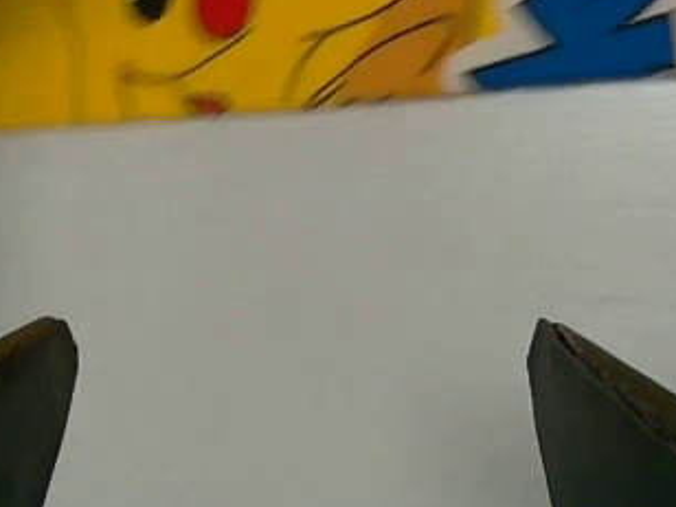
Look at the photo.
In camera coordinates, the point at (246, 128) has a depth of 366 mm.
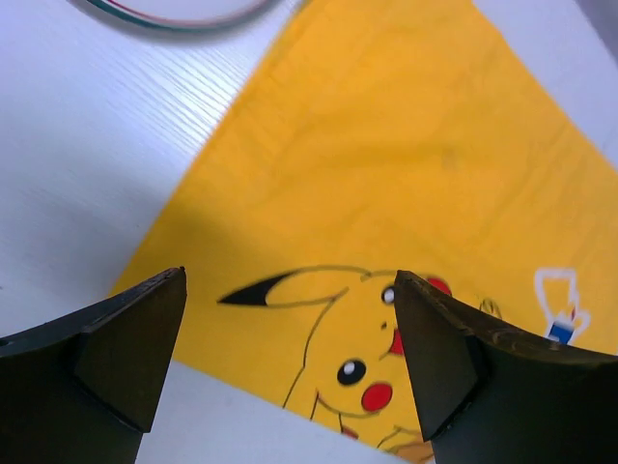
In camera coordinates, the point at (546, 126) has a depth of 377 mm.
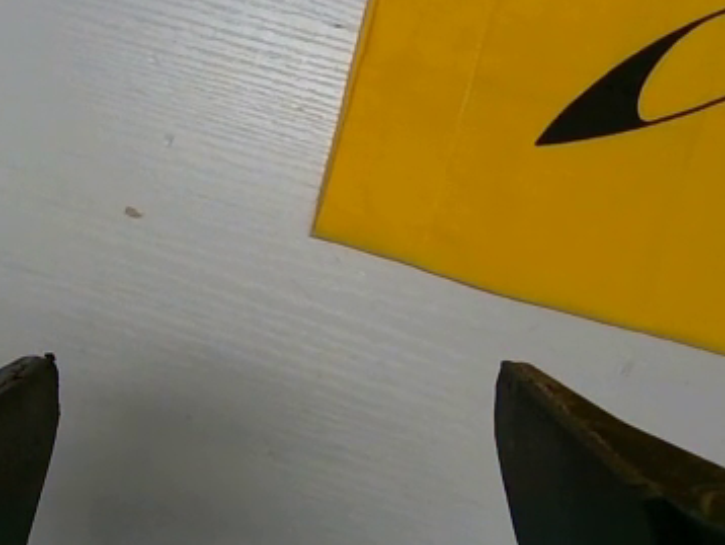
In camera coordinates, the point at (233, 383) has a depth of 297 mm.
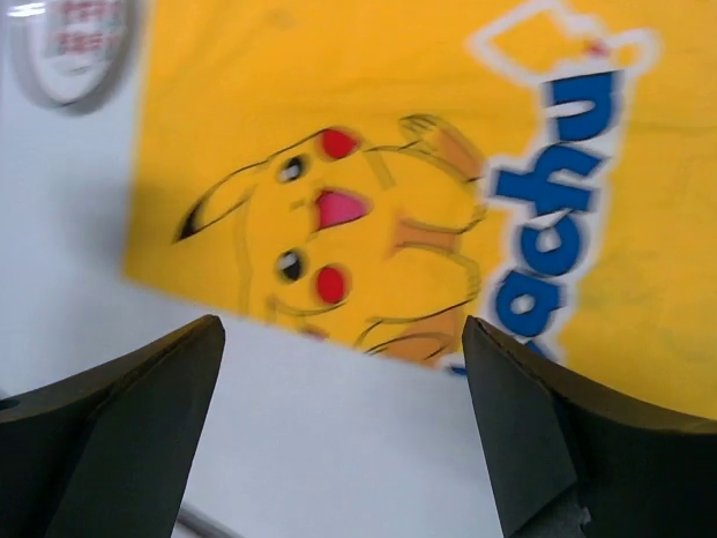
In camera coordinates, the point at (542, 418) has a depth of 86 mm.
